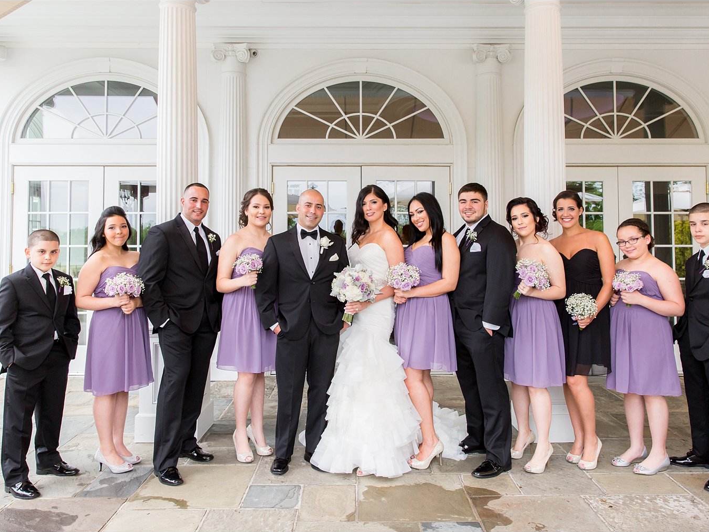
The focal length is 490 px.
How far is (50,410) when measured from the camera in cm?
341

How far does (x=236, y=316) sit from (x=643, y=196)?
5903 mm

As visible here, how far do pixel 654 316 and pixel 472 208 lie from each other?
1472mm

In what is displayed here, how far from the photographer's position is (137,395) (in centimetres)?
594

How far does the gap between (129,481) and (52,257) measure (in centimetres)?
160

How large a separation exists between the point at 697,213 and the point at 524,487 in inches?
86.4

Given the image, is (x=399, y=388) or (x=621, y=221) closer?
(x=399, y=388)

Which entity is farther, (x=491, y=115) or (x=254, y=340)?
(x=491, y=115)

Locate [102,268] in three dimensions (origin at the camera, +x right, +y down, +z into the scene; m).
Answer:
(-1.76, 0.02, 3.49)

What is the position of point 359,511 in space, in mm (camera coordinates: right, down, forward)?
(32, 1434, 2876)

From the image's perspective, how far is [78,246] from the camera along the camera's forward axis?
688cm

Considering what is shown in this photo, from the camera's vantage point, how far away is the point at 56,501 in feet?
10.1

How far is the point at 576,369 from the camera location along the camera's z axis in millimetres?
3527

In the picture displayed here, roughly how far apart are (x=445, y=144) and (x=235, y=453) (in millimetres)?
4789

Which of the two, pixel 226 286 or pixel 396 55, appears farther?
pixel 396 55

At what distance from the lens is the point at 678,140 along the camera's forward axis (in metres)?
6.64

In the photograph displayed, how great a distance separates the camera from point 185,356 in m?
3.47

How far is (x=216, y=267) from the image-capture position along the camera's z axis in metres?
3.69

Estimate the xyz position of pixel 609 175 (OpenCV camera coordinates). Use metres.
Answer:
(3.51, -1.25, 6.69)

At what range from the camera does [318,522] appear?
275cm

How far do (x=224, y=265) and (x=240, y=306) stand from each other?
0.33 meters
